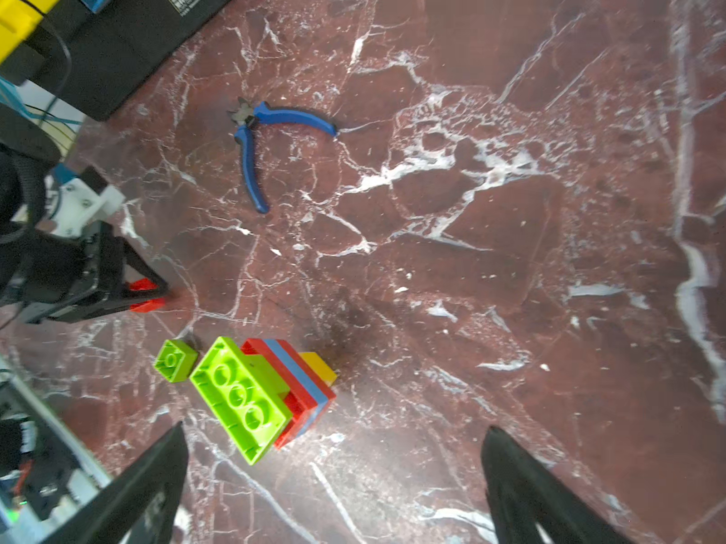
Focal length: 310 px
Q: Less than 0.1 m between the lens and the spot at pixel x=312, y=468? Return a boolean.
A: False
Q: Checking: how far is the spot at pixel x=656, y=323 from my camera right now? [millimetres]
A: 246
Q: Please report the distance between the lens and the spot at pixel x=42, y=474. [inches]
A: 13.3
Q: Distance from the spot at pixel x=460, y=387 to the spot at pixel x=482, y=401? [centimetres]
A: 1.8
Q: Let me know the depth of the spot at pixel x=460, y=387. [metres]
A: 0.266
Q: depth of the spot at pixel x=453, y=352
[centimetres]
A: 27.3
